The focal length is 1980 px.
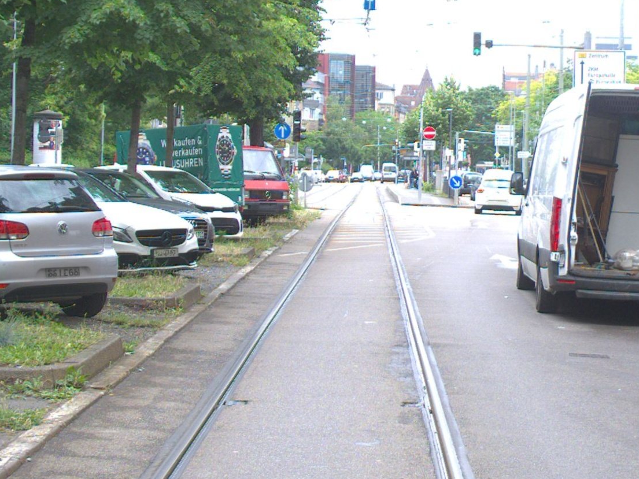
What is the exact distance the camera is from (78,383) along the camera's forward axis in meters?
13.2

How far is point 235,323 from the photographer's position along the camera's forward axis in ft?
63.4

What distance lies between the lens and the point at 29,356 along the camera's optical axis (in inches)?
543

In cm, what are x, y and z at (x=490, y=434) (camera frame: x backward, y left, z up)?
(-1171, -101, -115)

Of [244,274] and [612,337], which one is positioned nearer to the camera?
[612,337]

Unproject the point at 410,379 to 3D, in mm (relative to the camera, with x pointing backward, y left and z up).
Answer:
(-14739, -680, -1033)

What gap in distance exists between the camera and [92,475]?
32.6ft

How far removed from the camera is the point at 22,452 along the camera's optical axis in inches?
406

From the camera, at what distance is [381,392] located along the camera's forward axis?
13.9m

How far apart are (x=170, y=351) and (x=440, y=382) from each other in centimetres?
266

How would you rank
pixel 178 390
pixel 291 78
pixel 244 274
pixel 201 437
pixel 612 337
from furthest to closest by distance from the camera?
pixel 291 78
pixel 244 274
pixel 612 337
pixel 178 390
pixel 201 437

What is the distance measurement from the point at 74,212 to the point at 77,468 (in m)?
8.51

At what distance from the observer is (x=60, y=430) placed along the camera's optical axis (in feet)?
37.2

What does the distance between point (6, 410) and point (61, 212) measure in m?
7.11

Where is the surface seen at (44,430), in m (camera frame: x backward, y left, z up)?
(-11.12, 1.53, -1.06)

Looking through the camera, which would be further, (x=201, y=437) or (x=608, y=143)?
(x=608, y=143)

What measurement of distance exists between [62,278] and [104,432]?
681 centimetres

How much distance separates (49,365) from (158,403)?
99 cm

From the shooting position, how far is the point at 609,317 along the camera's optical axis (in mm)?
21787

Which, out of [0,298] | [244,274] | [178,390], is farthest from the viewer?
[244,274]

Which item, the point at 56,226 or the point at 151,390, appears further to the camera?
the point at 56,226

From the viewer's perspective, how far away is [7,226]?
1806 centimetres

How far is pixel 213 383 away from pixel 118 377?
70 centimetres
